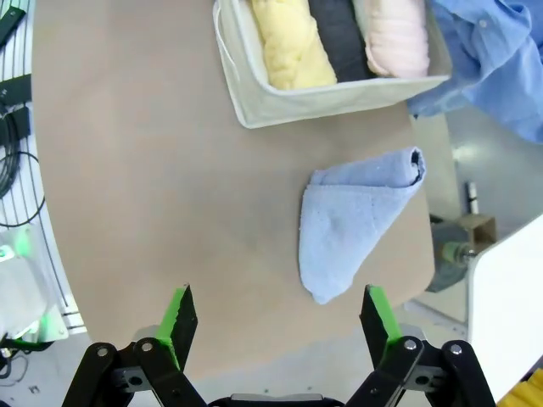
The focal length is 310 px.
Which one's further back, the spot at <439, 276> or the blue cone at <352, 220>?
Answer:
The spot at <439, 276>
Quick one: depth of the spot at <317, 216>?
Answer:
39.3 cm
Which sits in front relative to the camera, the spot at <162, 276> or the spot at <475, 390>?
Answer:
The spot at <475, 390>
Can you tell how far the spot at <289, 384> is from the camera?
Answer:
145.7 cm
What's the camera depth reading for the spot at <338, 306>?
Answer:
47.3 cm
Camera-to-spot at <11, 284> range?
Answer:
37.9 cm
